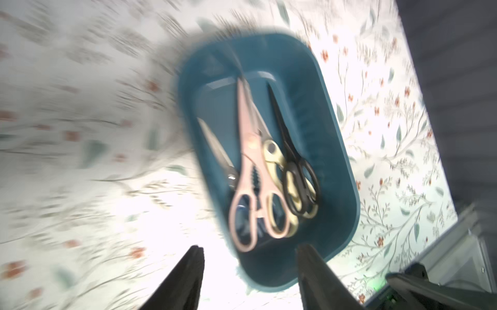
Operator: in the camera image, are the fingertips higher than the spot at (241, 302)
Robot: Yes
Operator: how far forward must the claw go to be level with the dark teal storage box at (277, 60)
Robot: 19.7 cm
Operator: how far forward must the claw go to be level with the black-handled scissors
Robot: 14.2 cm
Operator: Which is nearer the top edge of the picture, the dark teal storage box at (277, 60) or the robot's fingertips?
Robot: The dark teal storage box at (277, 60)
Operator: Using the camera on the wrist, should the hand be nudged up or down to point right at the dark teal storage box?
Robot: Up
